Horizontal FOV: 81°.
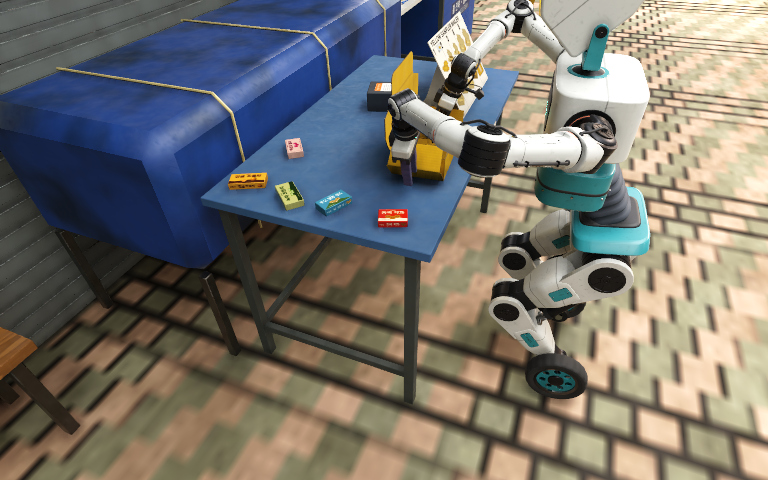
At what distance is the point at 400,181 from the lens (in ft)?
4.559

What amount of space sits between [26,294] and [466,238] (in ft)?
6.433

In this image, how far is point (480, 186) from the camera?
2446 millimetres

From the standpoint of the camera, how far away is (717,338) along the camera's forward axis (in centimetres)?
185.7

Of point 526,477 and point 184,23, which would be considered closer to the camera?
point 526,477

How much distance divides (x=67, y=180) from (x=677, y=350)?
231.9 centimetres

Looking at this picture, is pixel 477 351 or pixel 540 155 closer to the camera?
pixel 540 155

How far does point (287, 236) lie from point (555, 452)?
5.237ft

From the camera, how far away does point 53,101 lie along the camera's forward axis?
1.422 metres

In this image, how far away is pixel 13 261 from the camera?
5.683ft

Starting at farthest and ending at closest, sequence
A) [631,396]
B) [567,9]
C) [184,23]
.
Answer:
[184,23] → [631,396] → [567,9]

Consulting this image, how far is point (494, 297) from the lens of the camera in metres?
1.523

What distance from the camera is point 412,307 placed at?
4.337 ft

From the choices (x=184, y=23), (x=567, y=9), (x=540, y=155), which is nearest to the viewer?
(x=540, y=155)

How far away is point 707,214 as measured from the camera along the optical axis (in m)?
2.479

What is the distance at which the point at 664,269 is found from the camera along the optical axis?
2166mm

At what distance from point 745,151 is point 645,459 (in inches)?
97.73

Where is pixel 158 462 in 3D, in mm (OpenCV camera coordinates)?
(-763, 753, 1531)

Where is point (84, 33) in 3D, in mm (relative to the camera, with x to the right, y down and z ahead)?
(-1181, -814, 1785)

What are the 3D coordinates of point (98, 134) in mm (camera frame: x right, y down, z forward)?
(-822, -304, 1302)

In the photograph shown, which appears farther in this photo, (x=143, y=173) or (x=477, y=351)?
(x=477, y=351)

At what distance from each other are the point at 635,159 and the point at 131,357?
119.83 inches

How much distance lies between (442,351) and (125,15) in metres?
1.946
